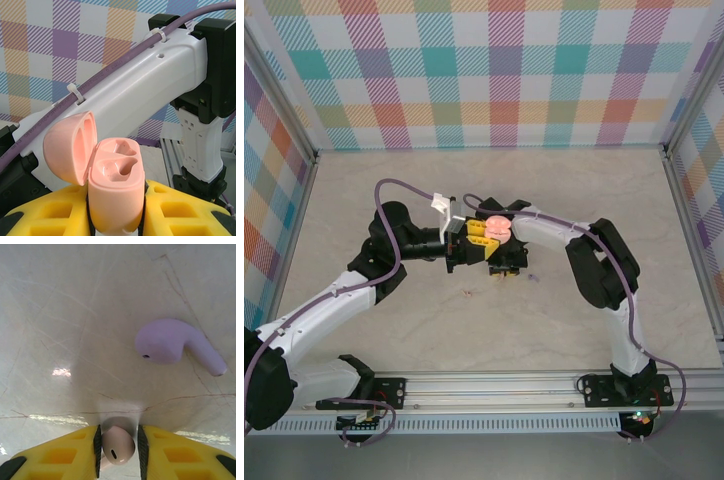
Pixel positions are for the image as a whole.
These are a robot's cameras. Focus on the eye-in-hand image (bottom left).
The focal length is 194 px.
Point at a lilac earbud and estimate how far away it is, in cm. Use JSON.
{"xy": [172, 345], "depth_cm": 5.8}
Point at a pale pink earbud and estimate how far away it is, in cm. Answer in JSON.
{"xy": [117, 444], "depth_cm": 8.5}
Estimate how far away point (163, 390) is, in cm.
7.8
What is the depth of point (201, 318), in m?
0.06
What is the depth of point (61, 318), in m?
0.07
